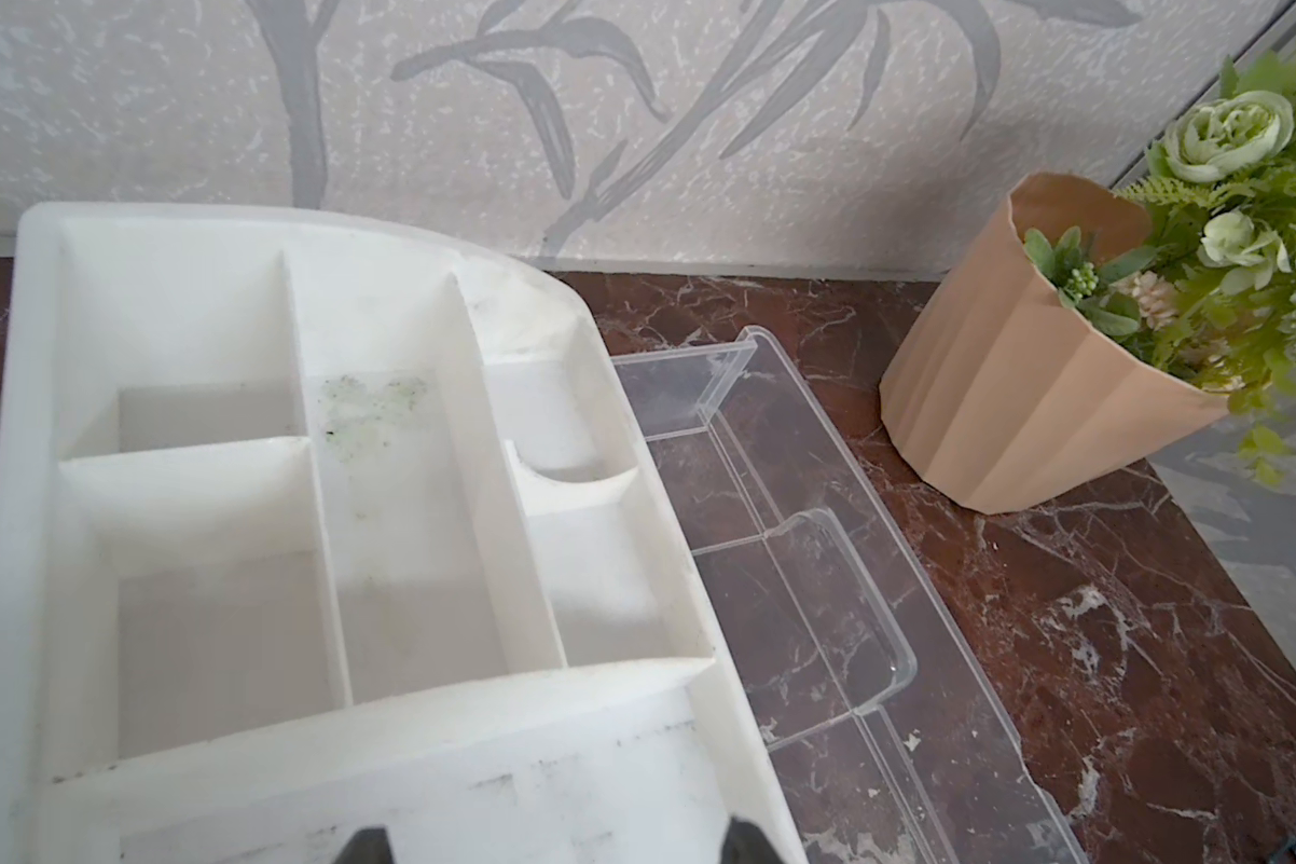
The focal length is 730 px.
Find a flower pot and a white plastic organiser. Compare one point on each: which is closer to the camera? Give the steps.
Flower pot: at (1023, 407), depth ≈ 49.9 cm
White plastic organiser: at (419, 577), depth ≈ 22.1 cm
Depths: 22.1 < 49.9
Closer to the camera: white plastic organiser
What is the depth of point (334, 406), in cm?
24.4
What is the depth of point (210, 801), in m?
0.165
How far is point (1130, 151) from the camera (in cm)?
74.3
